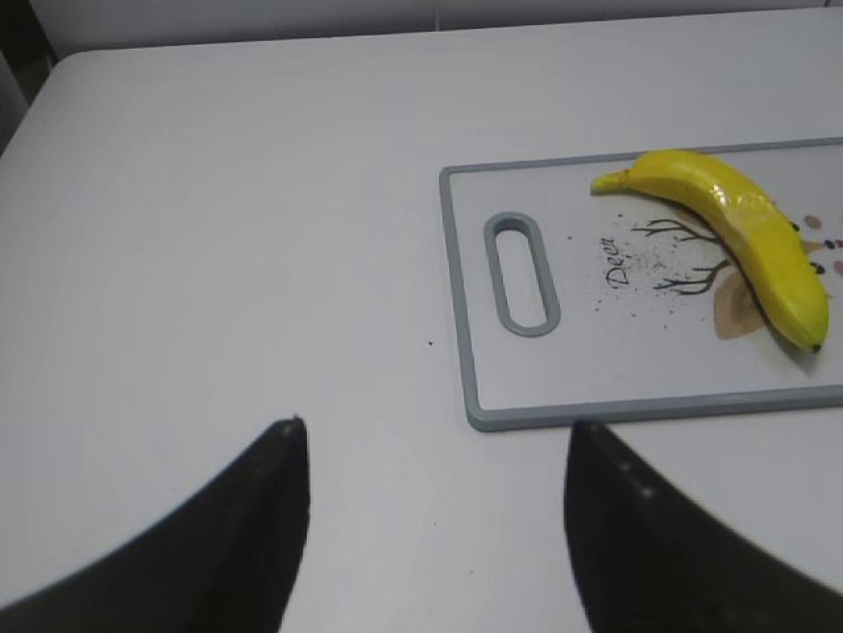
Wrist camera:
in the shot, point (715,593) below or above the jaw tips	Below.
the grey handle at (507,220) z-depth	0.464 m.
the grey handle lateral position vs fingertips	0.055 m right.
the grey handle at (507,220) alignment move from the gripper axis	0.055 m right and 0.039 m down.
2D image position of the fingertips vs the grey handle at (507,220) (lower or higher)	Lower.
